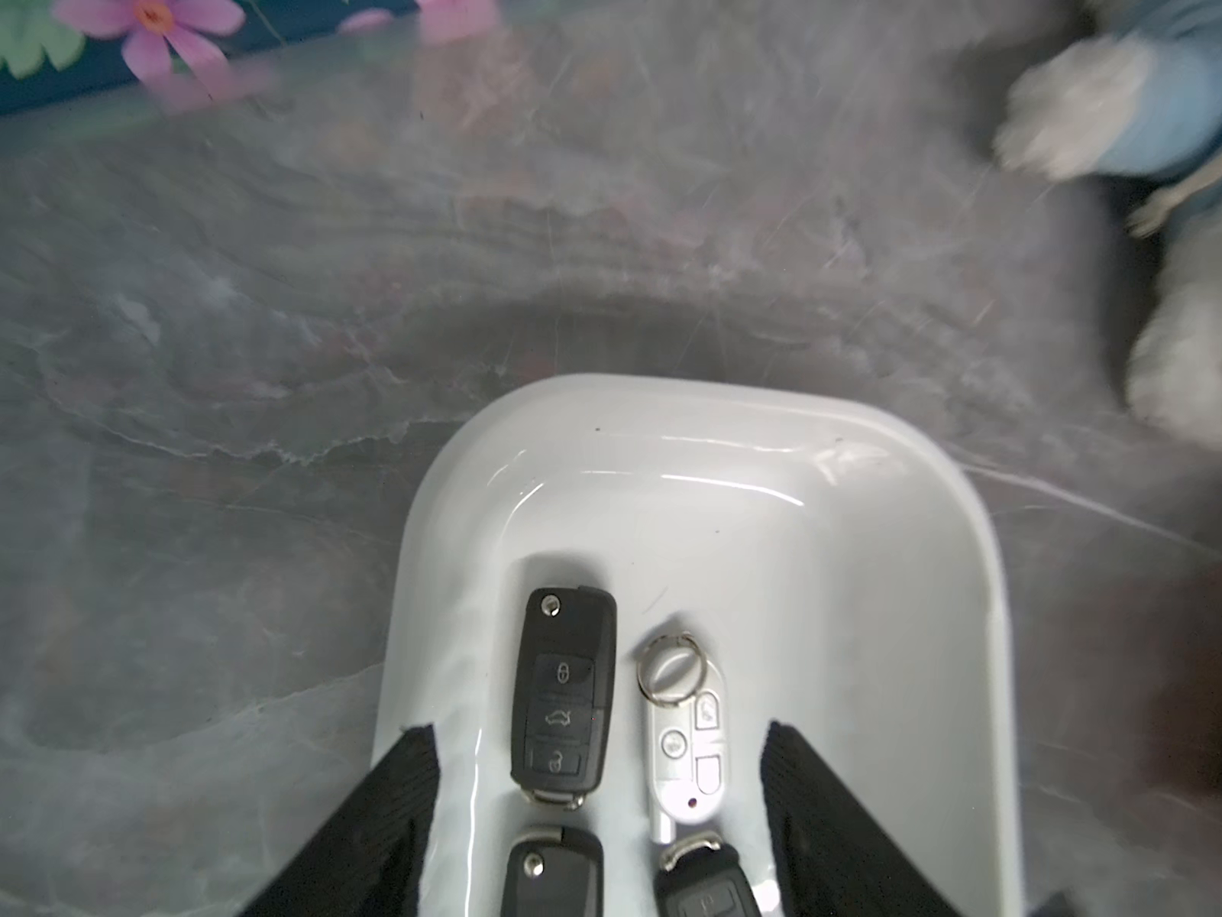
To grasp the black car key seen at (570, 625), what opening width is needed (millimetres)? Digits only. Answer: 32
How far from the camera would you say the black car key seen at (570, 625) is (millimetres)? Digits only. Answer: 171
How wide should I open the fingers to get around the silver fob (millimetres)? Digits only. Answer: 29
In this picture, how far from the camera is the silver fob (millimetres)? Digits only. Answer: 179
